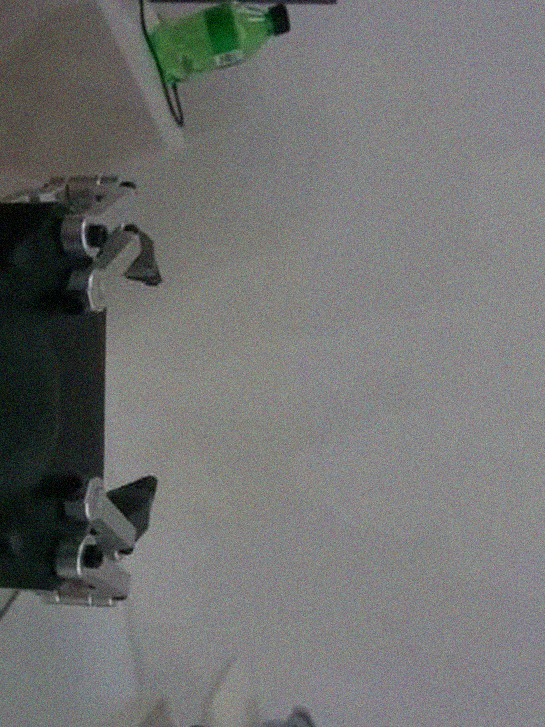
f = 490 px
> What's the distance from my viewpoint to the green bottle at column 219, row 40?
564 millimeters
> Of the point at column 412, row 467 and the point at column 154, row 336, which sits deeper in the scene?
the point at column 154, row 336
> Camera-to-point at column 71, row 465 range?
150 millimeters
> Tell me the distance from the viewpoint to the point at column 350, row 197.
719 millimeters
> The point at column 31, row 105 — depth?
882 millimeters
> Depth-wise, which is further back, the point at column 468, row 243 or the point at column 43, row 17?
the point at column 43, row 17
